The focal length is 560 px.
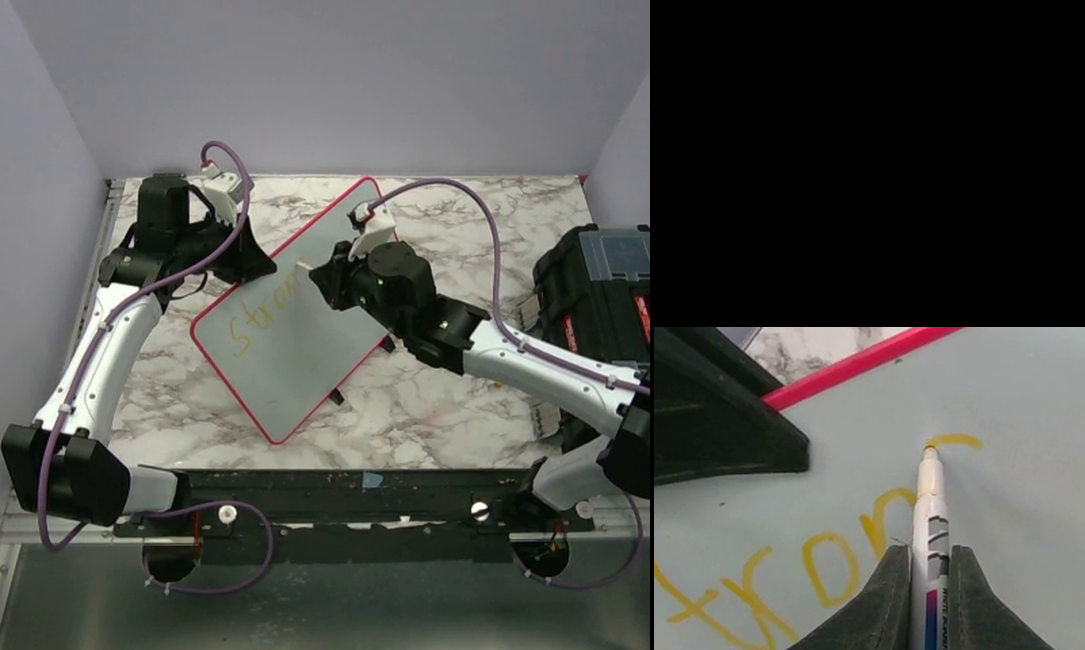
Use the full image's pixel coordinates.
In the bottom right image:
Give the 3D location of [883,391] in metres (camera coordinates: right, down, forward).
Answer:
(0.004, -0.030, 0.175)

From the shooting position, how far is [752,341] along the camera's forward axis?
655 millimetres

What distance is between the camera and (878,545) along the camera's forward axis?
0.665ft

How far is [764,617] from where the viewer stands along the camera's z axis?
22.2cm

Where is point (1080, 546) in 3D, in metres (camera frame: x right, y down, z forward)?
(0.077, 0.022, 0.197)

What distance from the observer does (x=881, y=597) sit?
0.108 meters

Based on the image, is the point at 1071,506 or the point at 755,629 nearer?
the point at 1071,506

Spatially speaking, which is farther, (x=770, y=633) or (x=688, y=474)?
(x=770, y=633)

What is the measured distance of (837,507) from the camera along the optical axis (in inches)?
7.72

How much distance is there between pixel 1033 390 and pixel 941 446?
35 mm

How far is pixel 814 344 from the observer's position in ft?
1.966

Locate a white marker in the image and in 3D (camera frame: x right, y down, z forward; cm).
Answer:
(933, 528), at (1.7, 1.1, 14.9)

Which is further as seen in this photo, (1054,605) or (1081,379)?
(1054,605)

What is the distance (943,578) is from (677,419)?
0.301 ft

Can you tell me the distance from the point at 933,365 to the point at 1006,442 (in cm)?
3.5

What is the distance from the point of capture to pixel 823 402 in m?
0.177

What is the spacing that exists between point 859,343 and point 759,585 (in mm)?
403

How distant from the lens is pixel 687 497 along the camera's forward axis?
197mm
